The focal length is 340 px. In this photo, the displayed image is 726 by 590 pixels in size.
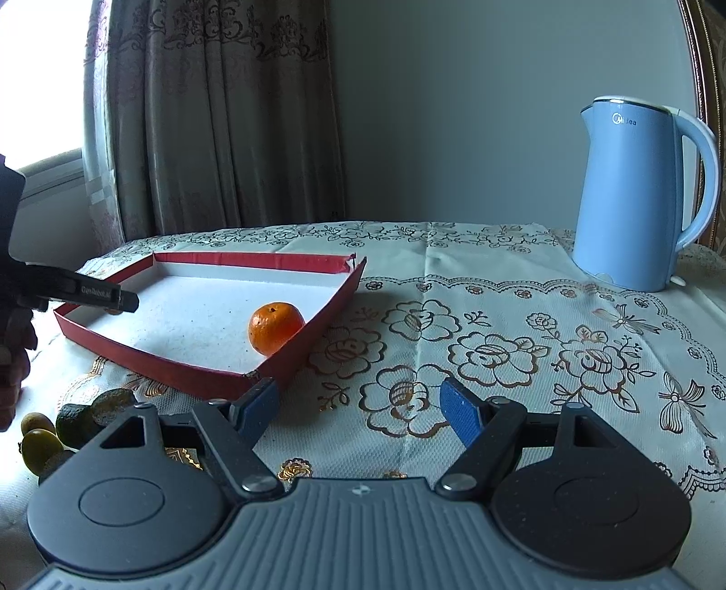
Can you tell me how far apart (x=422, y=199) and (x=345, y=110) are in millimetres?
459

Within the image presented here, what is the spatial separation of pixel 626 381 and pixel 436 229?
0.393 metres

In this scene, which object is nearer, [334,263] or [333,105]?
[334,263]

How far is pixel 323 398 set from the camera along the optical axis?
21.1 cm

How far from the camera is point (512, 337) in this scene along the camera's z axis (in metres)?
0.256

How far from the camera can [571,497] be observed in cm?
4.6

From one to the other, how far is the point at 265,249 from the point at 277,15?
3.356ft

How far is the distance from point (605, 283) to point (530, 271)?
10.2 cm

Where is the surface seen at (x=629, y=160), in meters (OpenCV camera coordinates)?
(0.304, -0.162, 0.269)

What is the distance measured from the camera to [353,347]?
0.851 feet

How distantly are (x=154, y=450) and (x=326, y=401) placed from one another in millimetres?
152

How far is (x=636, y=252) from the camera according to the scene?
297 mm

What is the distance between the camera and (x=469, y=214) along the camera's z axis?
3.489 ft

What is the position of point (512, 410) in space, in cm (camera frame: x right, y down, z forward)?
(4.3, 3.0, 8.6)

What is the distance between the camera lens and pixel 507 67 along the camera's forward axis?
0.782 m

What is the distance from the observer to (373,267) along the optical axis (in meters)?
0.400

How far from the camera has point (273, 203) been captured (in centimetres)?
103.9

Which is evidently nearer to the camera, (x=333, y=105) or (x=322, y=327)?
(x=322, y=327)

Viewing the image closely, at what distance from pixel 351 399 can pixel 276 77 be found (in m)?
1.163

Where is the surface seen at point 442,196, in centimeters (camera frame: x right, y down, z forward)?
(27.5, -36.0, 109.0)

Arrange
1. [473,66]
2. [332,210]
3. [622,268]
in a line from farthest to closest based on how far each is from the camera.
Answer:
[332,210], [473,66], [622,268]

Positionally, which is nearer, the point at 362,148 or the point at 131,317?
the point at 131,317

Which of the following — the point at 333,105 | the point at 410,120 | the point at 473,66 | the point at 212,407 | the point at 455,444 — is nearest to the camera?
the point at 212,407
